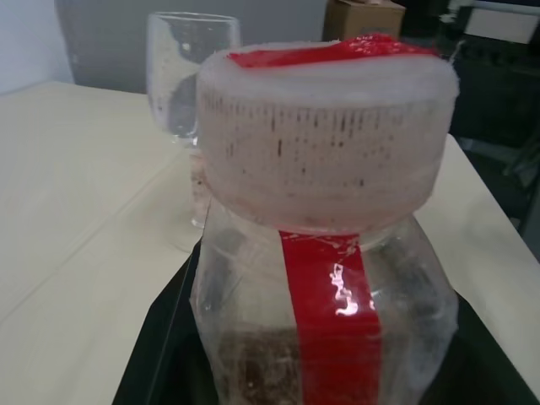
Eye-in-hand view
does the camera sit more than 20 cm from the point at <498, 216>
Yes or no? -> yes
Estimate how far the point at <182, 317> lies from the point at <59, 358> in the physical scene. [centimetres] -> 20.0 cm
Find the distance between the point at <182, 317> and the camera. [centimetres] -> 6.2 cm
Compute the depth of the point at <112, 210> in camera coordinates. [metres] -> 0.343 m
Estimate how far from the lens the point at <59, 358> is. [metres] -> 0.206 m
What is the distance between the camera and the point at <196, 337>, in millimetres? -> 58 mm
